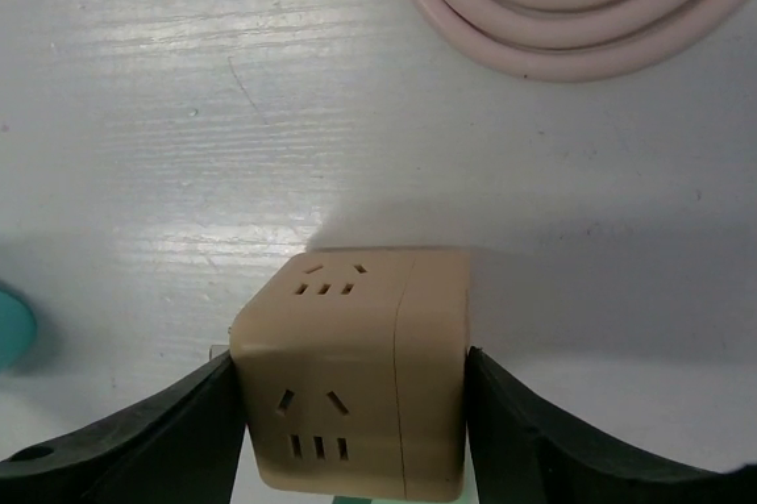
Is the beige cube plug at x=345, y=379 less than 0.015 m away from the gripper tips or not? No
